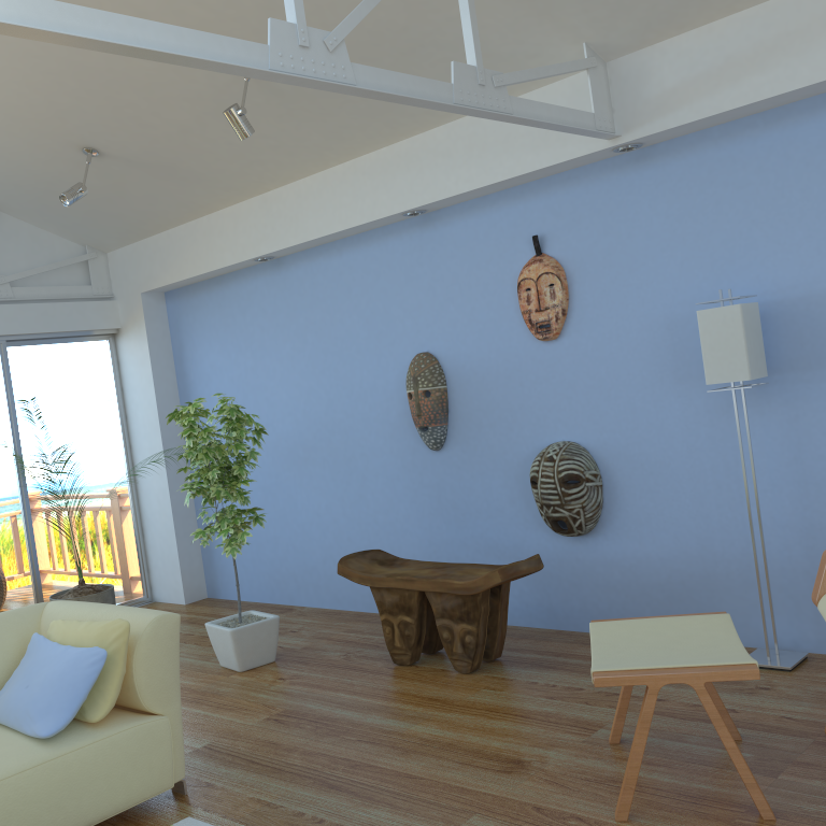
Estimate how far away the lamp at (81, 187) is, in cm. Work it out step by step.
Opposite edges: (95, 149), (66, 207)
Physical span ~ 36.7 cm
Span in pixels = sqrt((95 - 66)**2 + (207 - 149)**2) = 65 px
Focal length ~ 950 px
Distance = focal length * physical span / span in pixels = 950 * 36.7 / 65 = 536.4 cm
